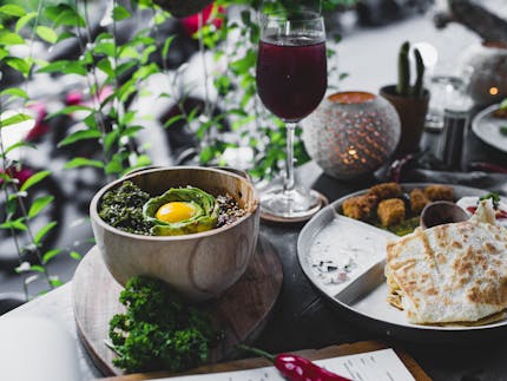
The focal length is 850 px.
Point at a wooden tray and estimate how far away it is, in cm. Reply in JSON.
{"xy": [225, 308], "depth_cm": 78.7}
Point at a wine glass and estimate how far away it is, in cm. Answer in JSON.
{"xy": [291, 94], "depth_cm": 93.6}
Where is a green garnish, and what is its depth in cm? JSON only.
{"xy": [159, 329], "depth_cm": 72.1}
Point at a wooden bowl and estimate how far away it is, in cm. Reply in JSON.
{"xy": [185, 251], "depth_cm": 71.9}
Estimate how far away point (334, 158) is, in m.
1.071
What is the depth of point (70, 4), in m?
0.993
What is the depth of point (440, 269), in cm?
78.2
